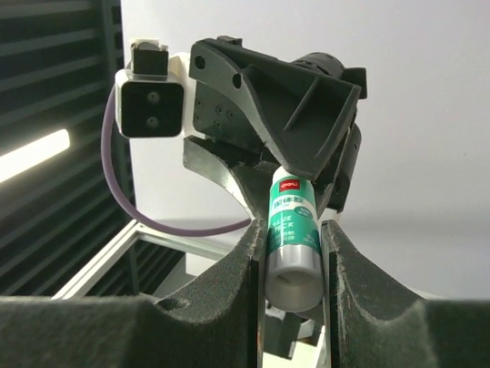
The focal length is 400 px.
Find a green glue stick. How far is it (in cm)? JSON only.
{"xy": [294, 260], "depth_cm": 12.5}
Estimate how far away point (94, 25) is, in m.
2.291
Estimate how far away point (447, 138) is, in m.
0.716
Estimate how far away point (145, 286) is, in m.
3.492
